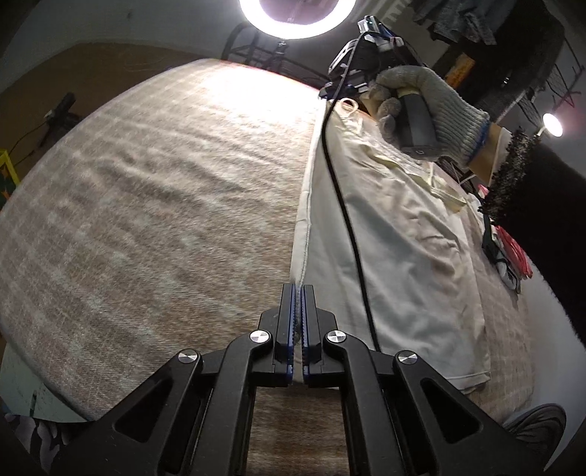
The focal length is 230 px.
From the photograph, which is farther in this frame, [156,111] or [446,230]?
[446,230]

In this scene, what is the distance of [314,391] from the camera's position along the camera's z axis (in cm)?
14.5

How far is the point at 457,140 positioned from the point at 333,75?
0.196 m

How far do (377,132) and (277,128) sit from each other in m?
0.275

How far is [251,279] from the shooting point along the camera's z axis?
177 millimetres

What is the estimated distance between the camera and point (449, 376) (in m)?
0.187

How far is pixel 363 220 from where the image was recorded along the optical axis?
262 mm

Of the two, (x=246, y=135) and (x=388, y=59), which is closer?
(x=388, y=59)

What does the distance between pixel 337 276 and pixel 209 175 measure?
16.2 cm

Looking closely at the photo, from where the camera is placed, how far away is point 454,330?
228 mm

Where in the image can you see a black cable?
[347,217]

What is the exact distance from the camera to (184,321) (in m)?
0.144

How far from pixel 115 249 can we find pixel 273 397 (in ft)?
0.547

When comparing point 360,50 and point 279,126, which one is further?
point 279,126

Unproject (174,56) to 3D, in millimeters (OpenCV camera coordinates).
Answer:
(-791, -1185, 1016)

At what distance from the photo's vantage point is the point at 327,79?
35.40 inches

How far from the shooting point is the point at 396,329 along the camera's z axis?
19.9 centimetres

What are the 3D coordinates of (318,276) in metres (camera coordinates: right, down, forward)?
(0.022, 0.034, 0.200)
